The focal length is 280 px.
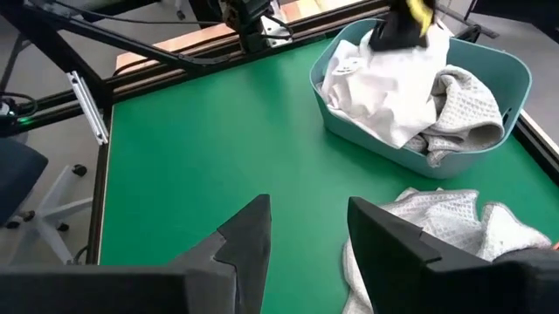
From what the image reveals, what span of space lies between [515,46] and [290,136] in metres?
1.80

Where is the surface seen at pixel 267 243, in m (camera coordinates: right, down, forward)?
(-0.005, 0.028, 0.094)

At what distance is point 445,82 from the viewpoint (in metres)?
0.37

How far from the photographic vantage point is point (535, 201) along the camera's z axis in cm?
40.6

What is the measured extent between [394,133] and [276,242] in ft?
0.78

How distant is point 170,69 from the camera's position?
0.67 metres

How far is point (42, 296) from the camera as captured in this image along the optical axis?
1.41 inches

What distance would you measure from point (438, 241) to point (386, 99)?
33.3 cm

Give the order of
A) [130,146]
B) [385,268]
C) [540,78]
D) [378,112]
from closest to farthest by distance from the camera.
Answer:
1. [385,268]
2. [378,112]
3. [130,146]
4. [540,78]

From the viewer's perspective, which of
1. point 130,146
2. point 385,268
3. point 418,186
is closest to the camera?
point 385,268

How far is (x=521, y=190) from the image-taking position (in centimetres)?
41.7

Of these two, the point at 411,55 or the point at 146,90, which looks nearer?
the point at 411,55

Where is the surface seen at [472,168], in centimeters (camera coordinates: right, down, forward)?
(30.3, 1.6, 44.7)

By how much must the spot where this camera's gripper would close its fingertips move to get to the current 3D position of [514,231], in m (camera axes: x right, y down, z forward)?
(0.233, 0.059, 0.186)

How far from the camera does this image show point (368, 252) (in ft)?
0.28

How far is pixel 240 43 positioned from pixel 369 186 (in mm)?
439

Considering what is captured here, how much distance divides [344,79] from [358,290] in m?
0.29

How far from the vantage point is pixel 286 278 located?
40.9cm

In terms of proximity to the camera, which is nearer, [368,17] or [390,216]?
[390,216]

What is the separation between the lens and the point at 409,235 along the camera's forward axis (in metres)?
0.07

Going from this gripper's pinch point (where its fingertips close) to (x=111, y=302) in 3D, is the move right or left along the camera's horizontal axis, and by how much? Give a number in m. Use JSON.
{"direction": "left", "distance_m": 0.033}

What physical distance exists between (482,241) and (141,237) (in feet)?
1.62

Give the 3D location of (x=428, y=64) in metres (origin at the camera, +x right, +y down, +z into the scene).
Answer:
(0.195, -0.126, 0.377)

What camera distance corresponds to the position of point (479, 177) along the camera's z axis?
439 millimetres

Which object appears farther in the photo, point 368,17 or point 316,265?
point 368,17

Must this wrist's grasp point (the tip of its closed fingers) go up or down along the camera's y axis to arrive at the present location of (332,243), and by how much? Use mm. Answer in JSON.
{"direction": "down", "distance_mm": 110}

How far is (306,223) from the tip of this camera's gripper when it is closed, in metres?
0.35
